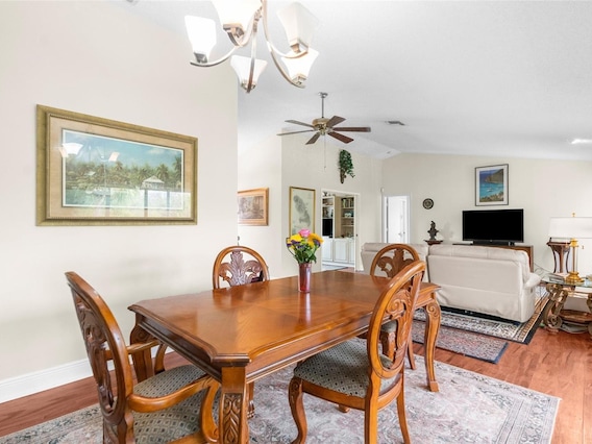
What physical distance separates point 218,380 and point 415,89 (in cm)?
344

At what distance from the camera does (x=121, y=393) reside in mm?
1042

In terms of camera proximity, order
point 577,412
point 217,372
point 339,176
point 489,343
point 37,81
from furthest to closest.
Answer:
1. point 339,176
2. point 489,343
3. point 37,81
4. point 577,412
5. point 217,372

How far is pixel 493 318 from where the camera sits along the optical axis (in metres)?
3.56

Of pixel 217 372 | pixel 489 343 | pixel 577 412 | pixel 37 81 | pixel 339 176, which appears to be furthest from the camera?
pixel 339 176

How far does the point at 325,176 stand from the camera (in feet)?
22.2

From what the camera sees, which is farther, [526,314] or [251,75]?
[526,314]

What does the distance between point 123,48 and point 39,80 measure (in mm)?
678

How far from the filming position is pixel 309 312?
58.8 inches

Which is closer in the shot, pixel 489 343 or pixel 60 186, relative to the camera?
pixel 60 186

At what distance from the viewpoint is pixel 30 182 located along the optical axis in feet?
7.49

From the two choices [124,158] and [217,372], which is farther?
[124,158]

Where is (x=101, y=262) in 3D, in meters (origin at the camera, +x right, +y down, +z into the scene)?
(-1.52, 0.32, 2.58)

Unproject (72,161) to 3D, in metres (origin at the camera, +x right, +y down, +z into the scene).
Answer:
(-1.64, -0.45, 2.44)

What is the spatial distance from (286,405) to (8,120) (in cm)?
259

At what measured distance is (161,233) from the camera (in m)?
2.91

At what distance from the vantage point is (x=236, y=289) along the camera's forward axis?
2.04m

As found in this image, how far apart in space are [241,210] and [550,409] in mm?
5717

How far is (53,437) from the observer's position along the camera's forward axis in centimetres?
179

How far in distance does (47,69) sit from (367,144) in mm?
5602

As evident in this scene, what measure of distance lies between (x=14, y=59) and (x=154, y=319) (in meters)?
2.10

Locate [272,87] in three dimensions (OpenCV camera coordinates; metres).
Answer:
(-0.29, -1.68, 4.01)

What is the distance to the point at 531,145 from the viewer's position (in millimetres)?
4992
